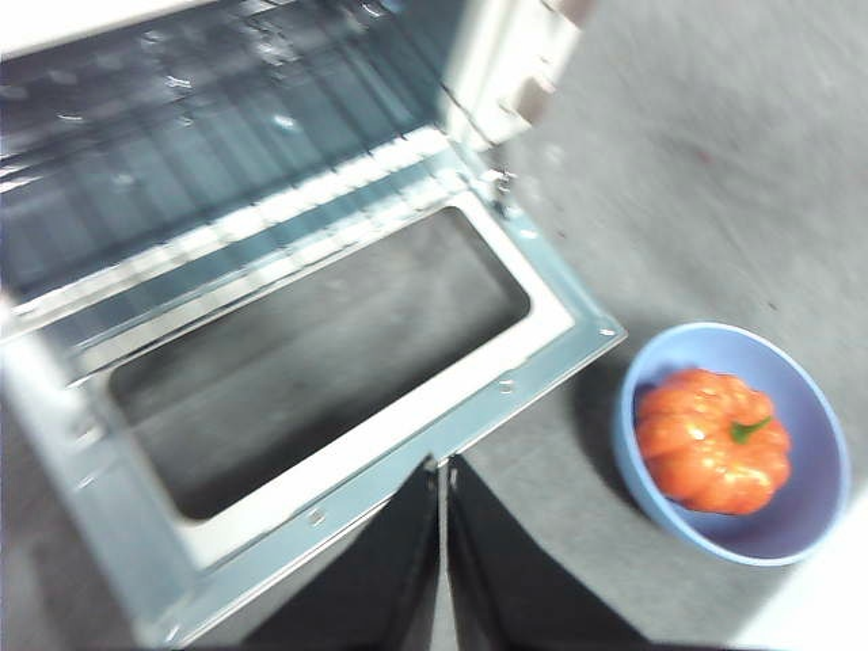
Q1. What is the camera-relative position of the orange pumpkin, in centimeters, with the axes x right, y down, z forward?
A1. (15.0, 6.0, 34.9)

